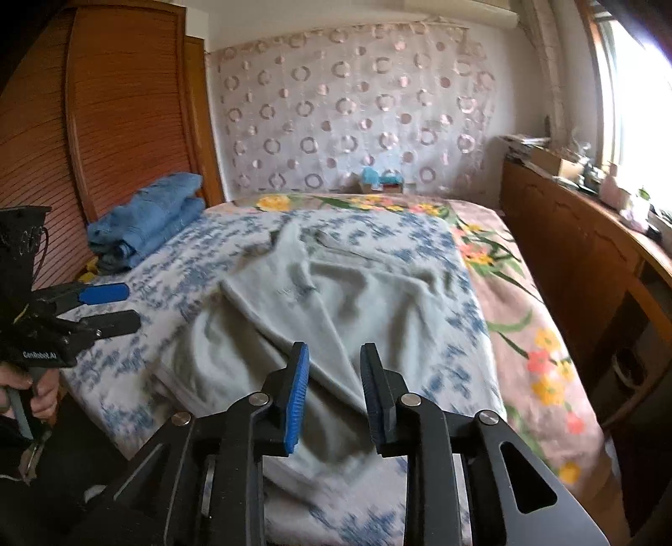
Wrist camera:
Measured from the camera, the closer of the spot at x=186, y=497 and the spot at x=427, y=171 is the spot at x=186, y=497.
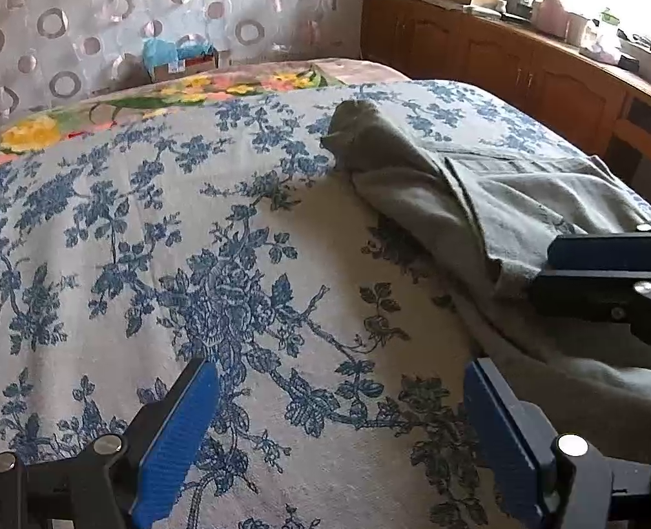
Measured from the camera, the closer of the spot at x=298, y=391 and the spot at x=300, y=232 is the spot at x=298, y=391.
